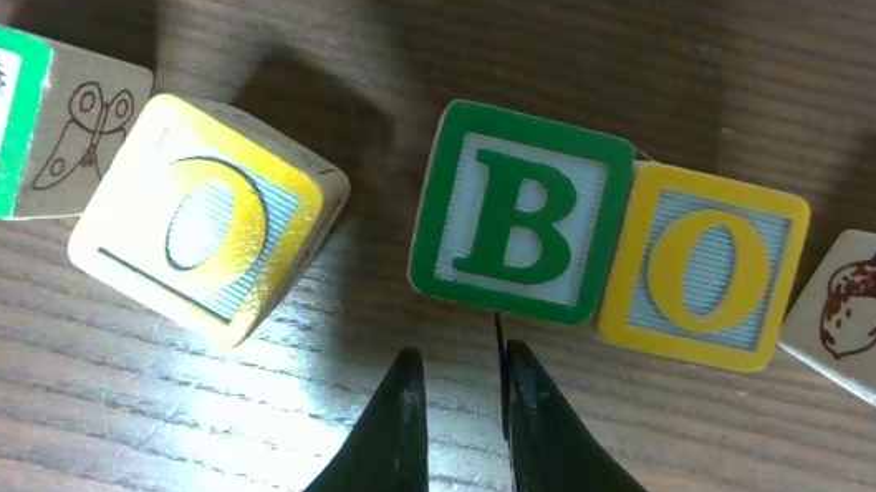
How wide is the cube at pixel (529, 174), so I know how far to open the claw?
approx. 0.031 meters
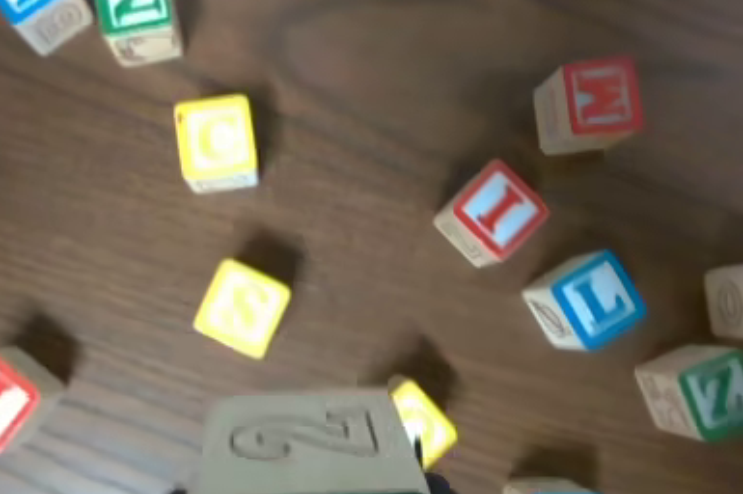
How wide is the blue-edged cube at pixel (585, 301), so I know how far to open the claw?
approx. 0.039 meters
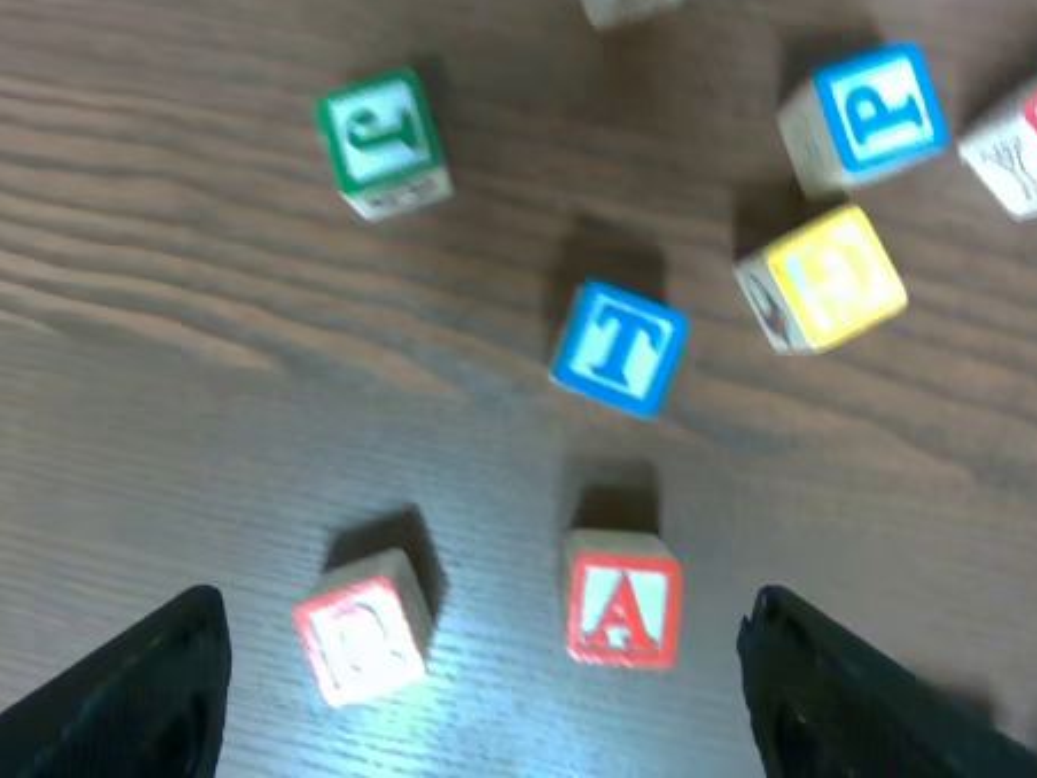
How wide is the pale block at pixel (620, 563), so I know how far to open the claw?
approx. 0.032 meters
